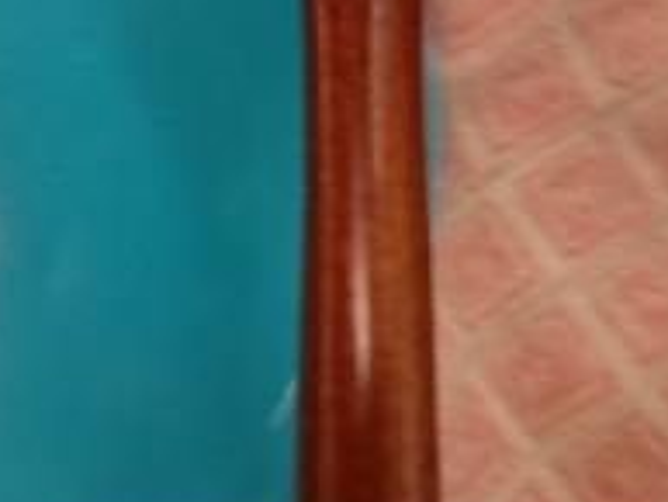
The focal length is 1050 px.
Query: distance camera the point at x=541, y=320
In millimetres, please.
Result: 184
Query: Find the depth of the point at x=192, y=81. In millimetres, please.
Result: 175
Query: How far into the scene is the point at x=624, y=268, counting from the camera? In millimetres, please.
Result: 185
Query: Tell me the distance between the camera and the point at x=219, y=102. In millimetres, please.
Result: 176
Query: how far is the point at x=219, y=102 from the point at x=192, y=81 in real life
In millimetres, please.
Result: 6
